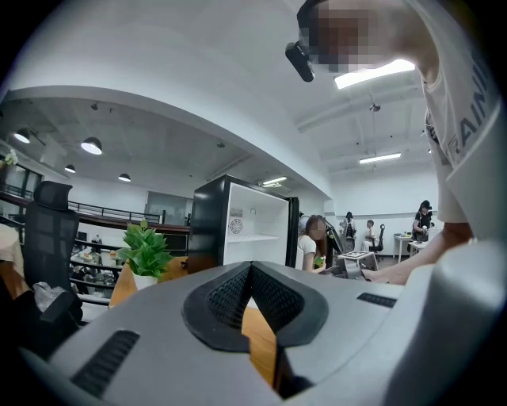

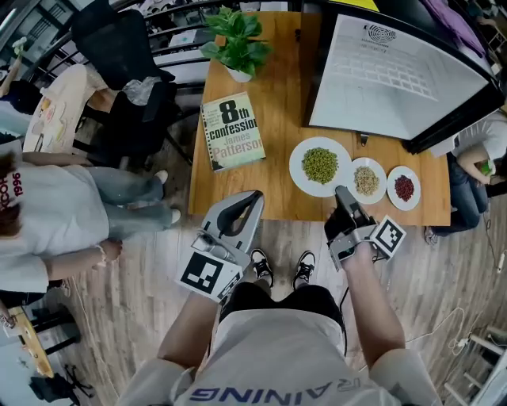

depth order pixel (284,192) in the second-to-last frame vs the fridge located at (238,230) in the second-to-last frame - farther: pixel (284,192) in the second-to-last frame
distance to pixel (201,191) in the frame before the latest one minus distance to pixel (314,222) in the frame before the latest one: -23 inches
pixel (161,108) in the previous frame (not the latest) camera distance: 36 inches
